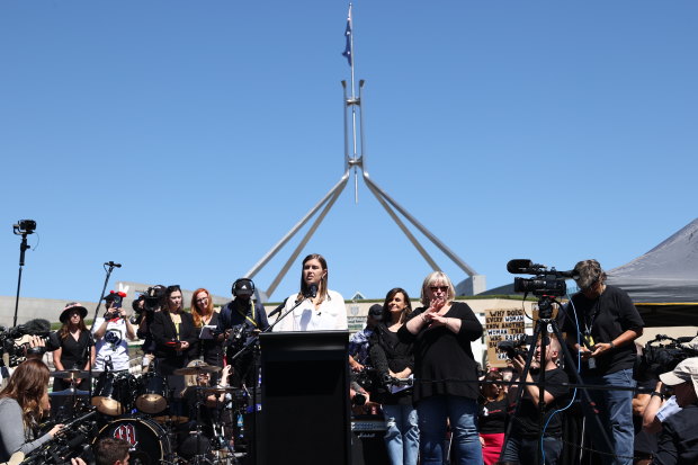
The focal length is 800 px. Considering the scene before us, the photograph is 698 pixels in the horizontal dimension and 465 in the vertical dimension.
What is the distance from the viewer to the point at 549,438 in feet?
20.1

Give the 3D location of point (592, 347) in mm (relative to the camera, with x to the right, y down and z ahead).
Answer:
(1869, 880, 6102)

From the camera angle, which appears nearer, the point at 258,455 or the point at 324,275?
the point at 258,455

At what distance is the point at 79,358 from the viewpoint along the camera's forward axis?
9.79 metres

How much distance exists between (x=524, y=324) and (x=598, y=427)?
11.4m

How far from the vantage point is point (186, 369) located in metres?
8.21

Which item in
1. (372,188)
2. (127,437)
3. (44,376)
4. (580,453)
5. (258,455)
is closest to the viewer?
(258,455)

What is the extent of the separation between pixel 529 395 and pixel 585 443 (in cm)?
73

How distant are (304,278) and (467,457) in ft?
6.17

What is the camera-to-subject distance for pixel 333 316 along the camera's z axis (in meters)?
6.39

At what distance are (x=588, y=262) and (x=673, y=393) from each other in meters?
2.17

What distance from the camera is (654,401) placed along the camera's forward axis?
17.0 ft

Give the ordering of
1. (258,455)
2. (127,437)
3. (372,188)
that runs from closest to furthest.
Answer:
1. (258,455)
2. (127,437)
3. (372,188)

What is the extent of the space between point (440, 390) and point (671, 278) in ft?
16.1

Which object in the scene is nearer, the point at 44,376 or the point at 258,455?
the point at 258,455

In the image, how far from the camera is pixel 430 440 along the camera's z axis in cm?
563

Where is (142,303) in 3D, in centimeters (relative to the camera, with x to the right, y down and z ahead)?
(-248, 85, 954)

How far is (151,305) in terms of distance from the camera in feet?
31.0

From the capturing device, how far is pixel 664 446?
4.34 m

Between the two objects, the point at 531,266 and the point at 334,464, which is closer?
the point at 334,464

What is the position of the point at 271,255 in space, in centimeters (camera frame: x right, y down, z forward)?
(-380, 111, 3922)

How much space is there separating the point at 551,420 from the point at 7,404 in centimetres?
397

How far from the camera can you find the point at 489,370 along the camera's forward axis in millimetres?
10961
